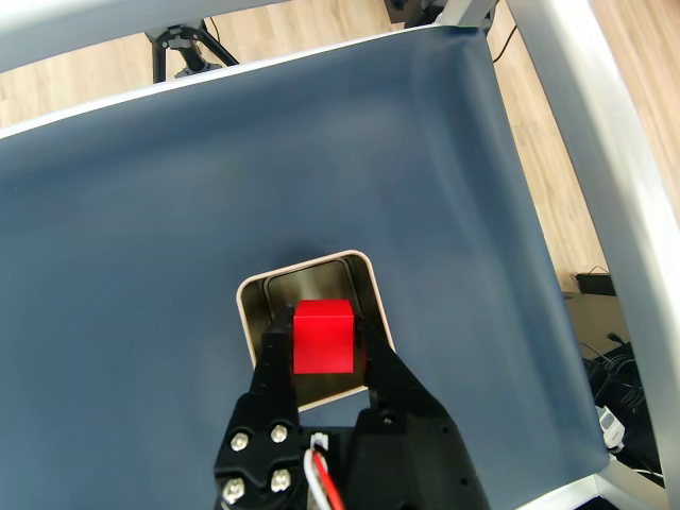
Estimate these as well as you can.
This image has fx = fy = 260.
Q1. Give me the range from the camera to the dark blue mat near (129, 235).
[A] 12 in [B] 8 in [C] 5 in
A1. B

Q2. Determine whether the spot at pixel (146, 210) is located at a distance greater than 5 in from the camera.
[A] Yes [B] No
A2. A

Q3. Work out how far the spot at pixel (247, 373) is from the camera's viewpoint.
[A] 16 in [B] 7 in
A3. B

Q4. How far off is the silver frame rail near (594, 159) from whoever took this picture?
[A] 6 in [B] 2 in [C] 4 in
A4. A

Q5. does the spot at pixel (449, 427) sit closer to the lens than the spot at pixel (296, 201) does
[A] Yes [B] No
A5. A

